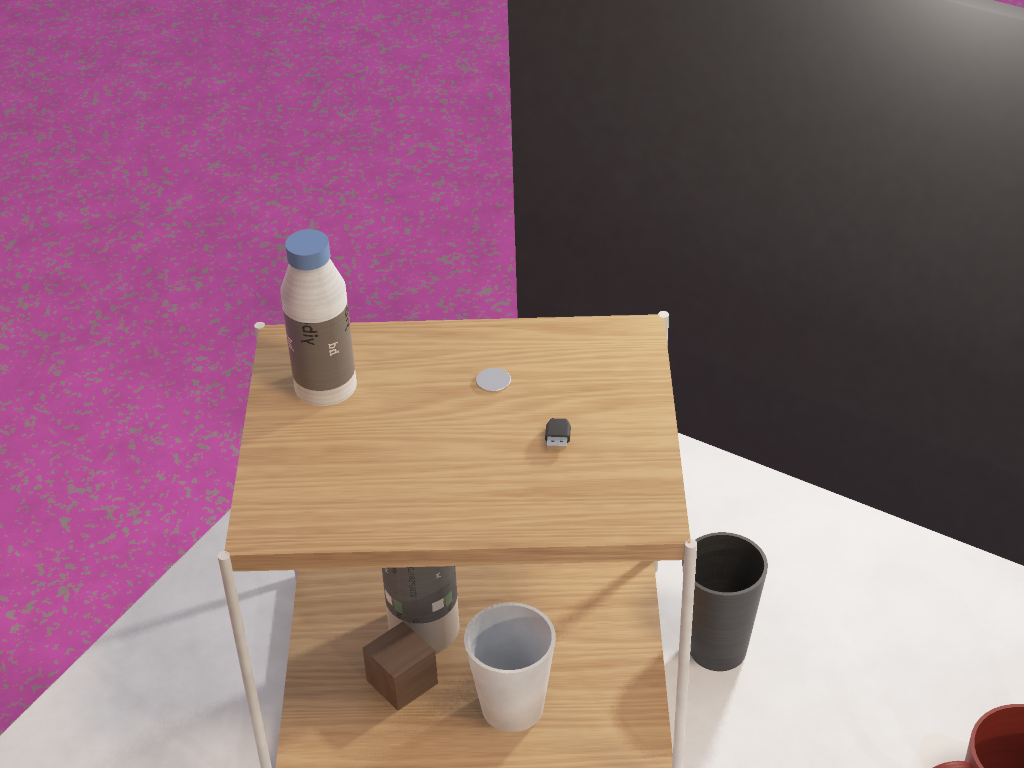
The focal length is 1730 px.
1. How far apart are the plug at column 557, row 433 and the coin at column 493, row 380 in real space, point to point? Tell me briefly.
Straight line: 0.08m.
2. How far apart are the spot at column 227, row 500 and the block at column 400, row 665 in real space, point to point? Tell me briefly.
Straight line: 1.22m.
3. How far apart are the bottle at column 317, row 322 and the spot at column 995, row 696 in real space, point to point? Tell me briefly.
Straight line: 0.64m.
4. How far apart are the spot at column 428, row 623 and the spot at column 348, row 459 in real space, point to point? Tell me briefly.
Straight line: 0.25m.
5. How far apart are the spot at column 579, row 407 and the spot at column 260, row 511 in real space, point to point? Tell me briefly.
Straight line: 0.24m.
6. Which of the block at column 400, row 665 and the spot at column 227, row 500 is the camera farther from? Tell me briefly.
That's the spot at column 227, row 500.
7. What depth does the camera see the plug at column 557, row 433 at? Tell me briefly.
Around 1.23m.
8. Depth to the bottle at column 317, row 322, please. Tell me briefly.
The depth is 1.22m.
